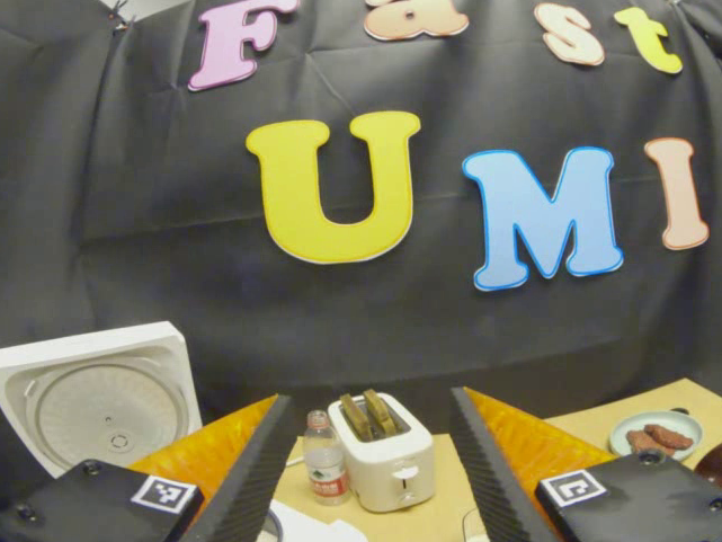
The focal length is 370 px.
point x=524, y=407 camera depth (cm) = 74
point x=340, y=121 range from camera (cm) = 69
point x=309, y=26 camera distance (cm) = 67
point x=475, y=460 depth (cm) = 10
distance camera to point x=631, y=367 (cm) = 70
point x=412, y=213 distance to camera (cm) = 70
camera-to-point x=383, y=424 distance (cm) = 56
